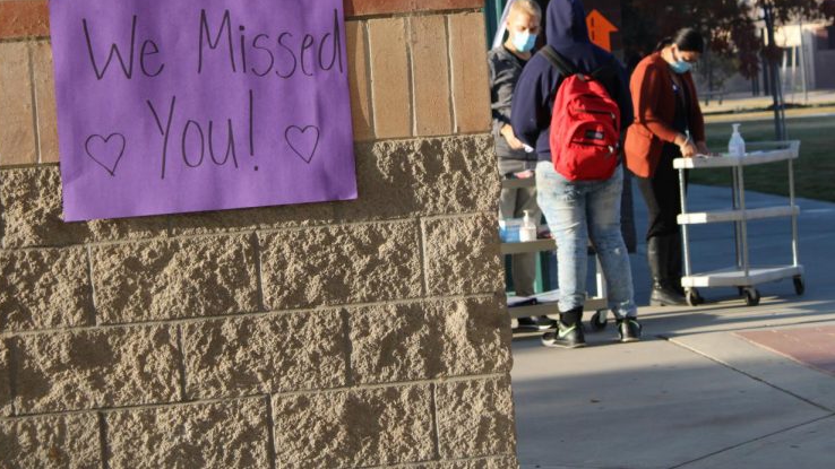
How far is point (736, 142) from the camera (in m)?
9.305
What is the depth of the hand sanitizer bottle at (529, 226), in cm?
846.1
